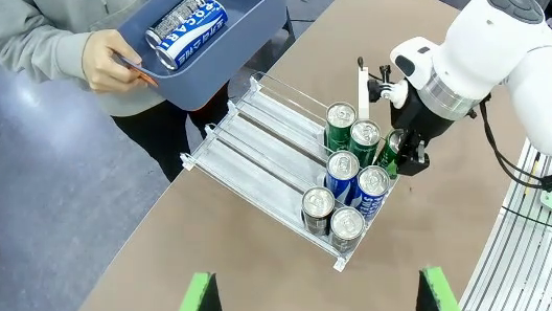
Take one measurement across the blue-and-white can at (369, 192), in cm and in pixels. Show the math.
Actual size ~ 4.4 cm
Opposite edges: (357, 186), (382, 199)
Size in the image = sqrt((382 - 357)**2 + (199 - 186)**2) = 28 px
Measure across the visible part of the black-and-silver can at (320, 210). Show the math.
Actual size ~ 4.7 cm
Opposite edges: (302, 210), (332, 210)
Size in the image = 332 - 302 = 30 px
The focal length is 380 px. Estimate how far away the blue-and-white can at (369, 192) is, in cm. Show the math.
Depth = focal length * actual size / size in the image = 380 * 4.4 / 28 = 59.7 cm
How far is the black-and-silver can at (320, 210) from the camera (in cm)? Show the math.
Depth = focal length * actual size / size in the image = 380 * 4.7 / 30 = 59.5 cm
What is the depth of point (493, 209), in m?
0.710
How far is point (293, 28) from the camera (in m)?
2.162
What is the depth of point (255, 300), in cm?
63.2
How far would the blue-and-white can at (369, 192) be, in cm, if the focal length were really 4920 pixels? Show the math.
Depth = focal length * actual size / size in the image = 4920 * 4.4 / 28 = 773.1 cm
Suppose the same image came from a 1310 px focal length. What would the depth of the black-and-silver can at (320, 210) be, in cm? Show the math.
Depth = focal length * actual size / size in the image = 1310 * 4.7 / 30 = 205.2 cm
